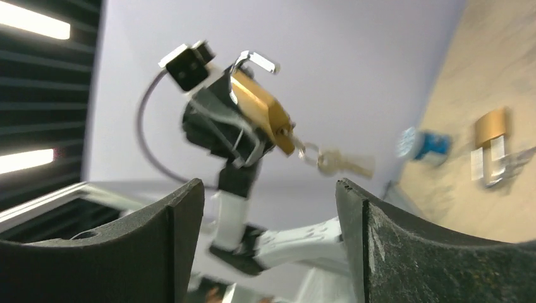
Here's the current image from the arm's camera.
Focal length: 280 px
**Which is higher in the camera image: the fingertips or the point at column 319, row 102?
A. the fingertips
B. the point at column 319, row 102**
B.

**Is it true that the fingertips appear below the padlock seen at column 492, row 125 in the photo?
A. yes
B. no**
A.

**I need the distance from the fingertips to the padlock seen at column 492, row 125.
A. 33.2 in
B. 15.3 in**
B.

